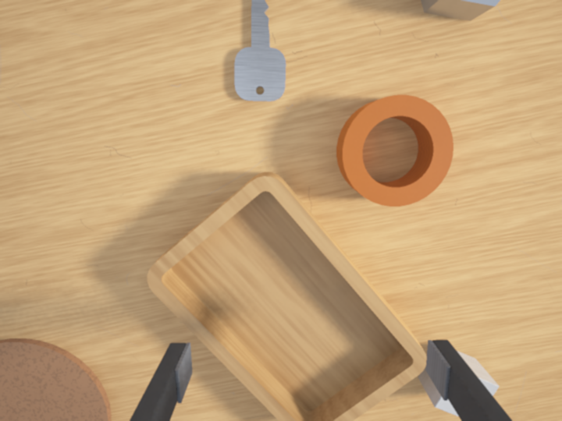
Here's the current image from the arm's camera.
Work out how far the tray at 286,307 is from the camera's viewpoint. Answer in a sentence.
Seen from the camera, the tray at 286,307 lies at a depth of 0.197 m.

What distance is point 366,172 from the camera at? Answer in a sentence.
In this image, the depth of point 366,172 is roughly 0.166 m.

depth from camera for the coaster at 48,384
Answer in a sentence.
The range from the camera to the coaster at 48,384 is 0.206 m.

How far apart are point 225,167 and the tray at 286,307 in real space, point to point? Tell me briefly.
Straight-line distance, point 225,167 to the tray at 286,307: 0.082 m.

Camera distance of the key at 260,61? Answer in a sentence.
The key at 260,61 lies at roughly 0.171 m from the camera.

